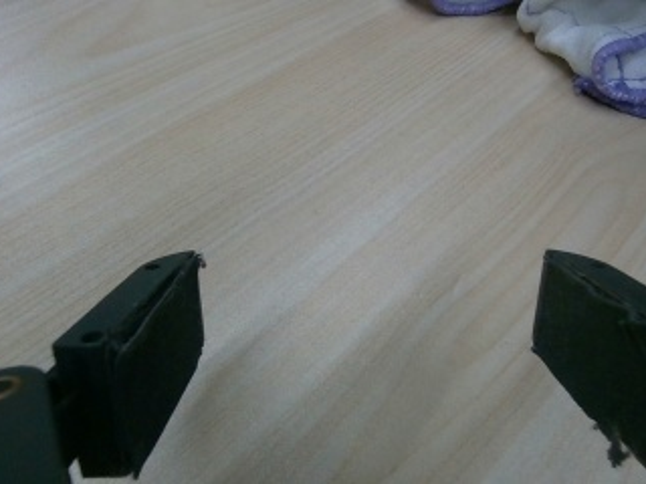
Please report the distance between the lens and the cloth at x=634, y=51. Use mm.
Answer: 182
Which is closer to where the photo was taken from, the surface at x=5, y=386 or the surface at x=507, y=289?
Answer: surface at x=5, y=386
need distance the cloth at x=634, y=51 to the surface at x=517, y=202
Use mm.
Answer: 97
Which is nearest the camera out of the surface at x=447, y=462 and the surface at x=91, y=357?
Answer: surface at x=91, y=357
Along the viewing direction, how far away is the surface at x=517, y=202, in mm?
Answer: 153
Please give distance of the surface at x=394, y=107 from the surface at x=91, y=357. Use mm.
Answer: 145
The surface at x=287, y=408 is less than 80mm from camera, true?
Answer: no
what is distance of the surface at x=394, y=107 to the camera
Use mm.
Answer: 174
